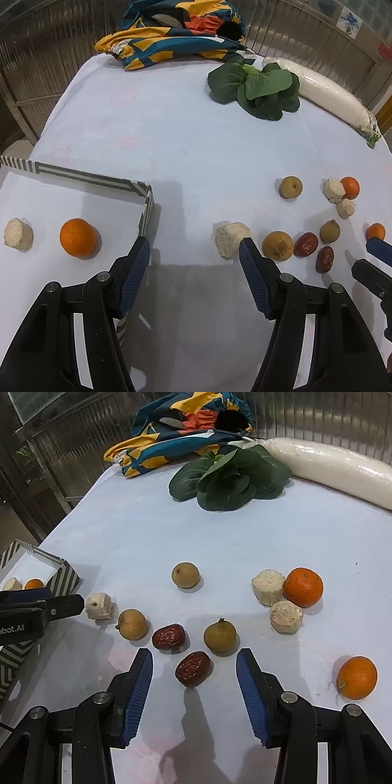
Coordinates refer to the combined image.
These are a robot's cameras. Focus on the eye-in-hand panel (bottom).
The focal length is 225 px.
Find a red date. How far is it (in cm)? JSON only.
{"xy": [193, 668], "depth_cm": 15.9}
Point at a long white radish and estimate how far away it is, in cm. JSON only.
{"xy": [349, 476], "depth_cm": 22.0}
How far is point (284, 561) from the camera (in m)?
0.21
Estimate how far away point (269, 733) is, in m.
0.06
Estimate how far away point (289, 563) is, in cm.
20.7
